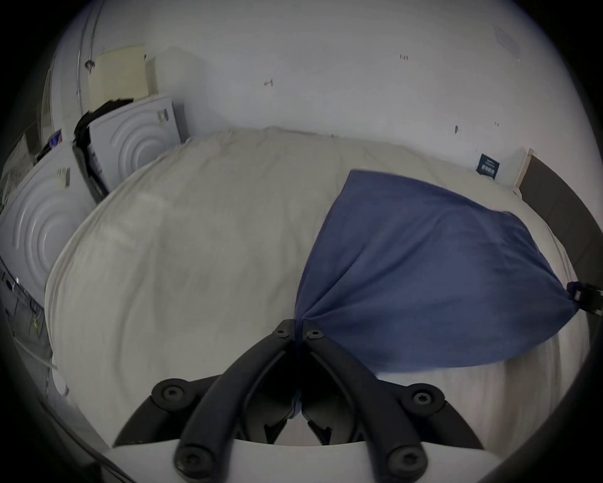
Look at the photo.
what depth is the spot at [318, 118] at
Approximately 76.1cm

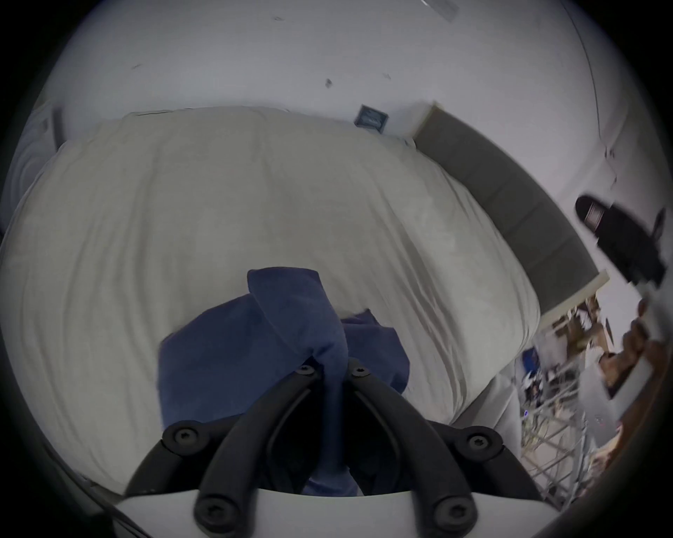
what depth is the spot at [286, 227] at
Approximately 30.0cm

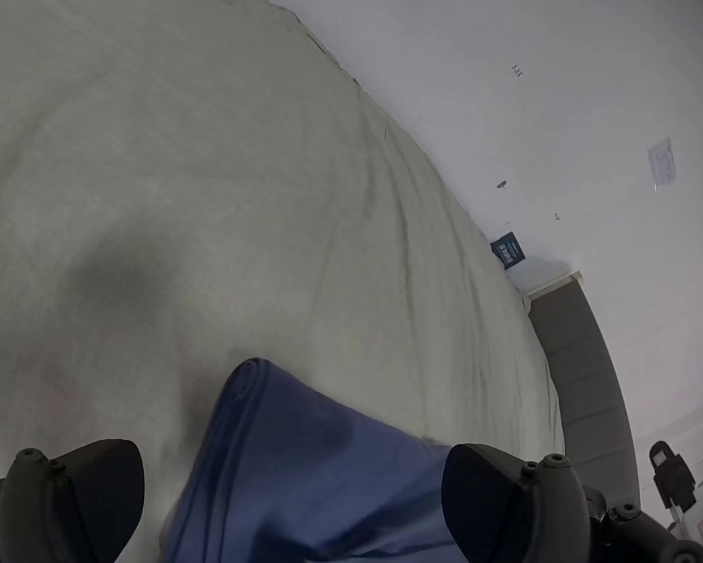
what depth is the spot at [94, 386] at
Approximately 8.1cm

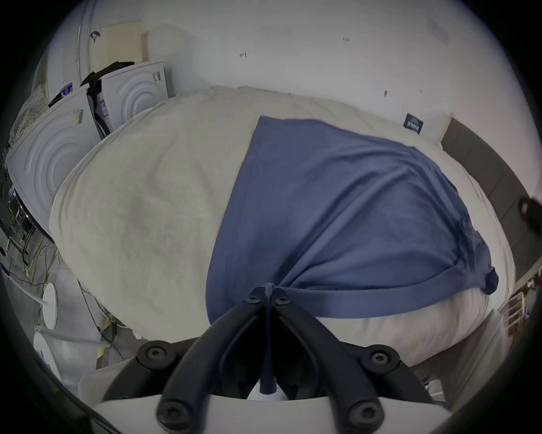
what depth is the spot at [343, 129] at
Approximately 38.7cm

